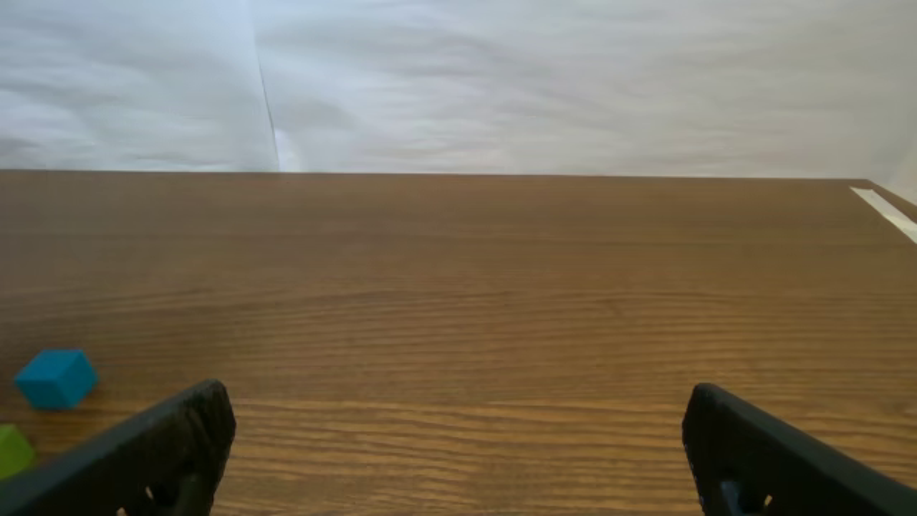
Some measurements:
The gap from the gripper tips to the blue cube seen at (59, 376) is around 32.1 centimeters.
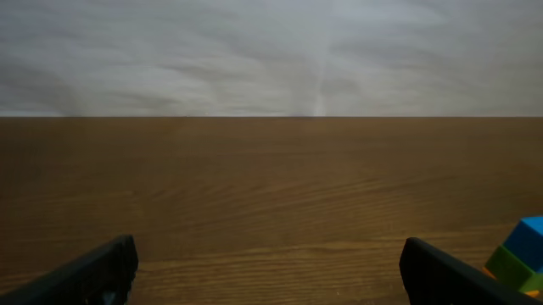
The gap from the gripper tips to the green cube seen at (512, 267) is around 23.8 centimeters.
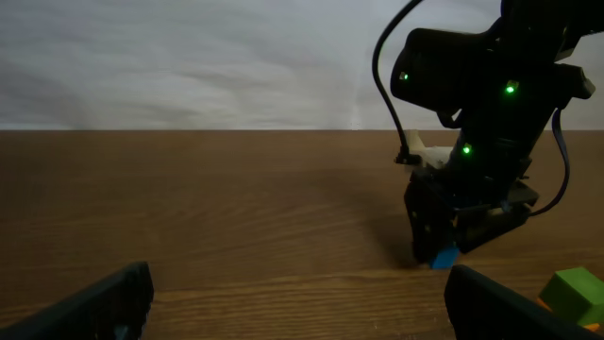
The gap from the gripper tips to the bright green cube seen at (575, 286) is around 23.7 centimeters.
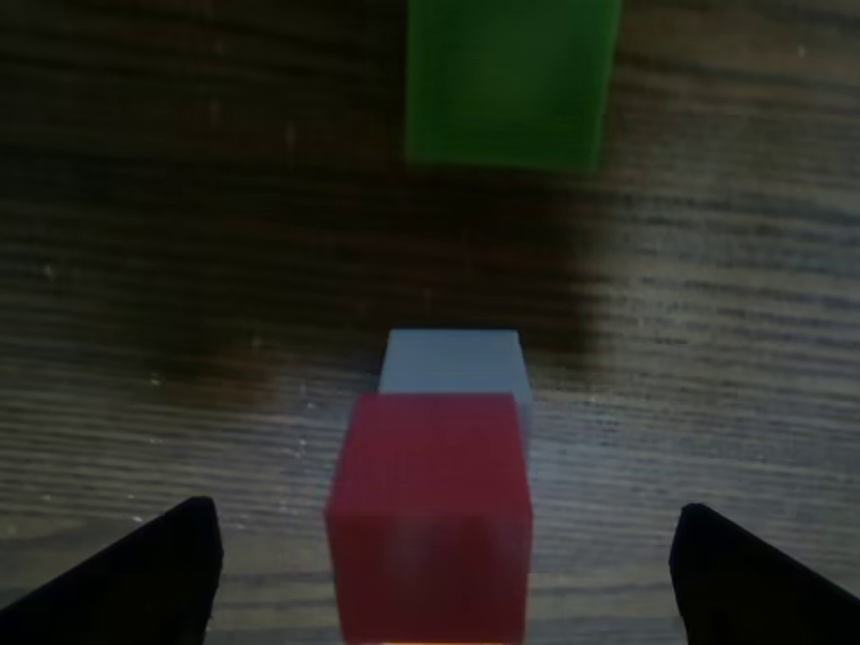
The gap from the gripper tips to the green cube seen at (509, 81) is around 7.1 centimeters.
